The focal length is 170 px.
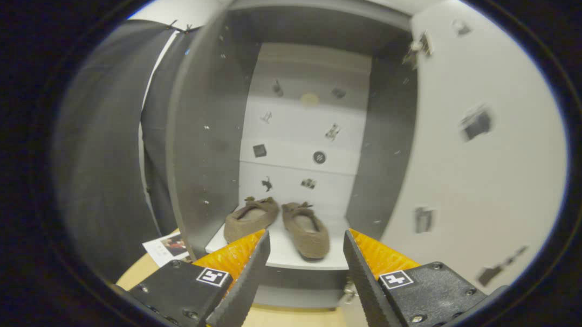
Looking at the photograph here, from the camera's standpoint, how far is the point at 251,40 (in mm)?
343

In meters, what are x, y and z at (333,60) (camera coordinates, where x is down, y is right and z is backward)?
(-0.357, 0.116, -0.419)

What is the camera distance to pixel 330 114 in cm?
46.8

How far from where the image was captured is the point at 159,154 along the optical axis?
692 millimetres

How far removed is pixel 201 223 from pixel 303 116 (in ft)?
1.327

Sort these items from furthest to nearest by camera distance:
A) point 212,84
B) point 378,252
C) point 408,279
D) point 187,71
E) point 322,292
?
point 322,292
point 212,84
point 187,71
point 378,252
point 408,279

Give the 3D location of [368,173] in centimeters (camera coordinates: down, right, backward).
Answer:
(2.9, 18.8, -39.3)

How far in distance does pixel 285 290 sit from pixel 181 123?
54.3cm

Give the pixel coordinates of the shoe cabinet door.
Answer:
[475,146]

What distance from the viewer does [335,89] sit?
448 millimetres

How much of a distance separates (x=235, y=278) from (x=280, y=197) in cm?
45.2

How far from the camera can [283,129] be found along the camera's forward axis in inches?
19.15

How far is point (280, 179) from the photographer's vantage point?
0.516 meters

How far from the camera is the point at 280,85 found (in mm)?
456

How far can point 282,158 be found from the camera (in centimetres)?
50.3

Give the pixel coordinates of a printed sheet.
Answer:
[165, 249]

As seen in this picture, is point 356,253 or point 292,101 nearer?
point 356,253

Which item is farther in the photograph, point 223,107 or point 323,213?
point 323,213

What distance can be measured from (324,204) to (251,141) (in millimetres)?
314
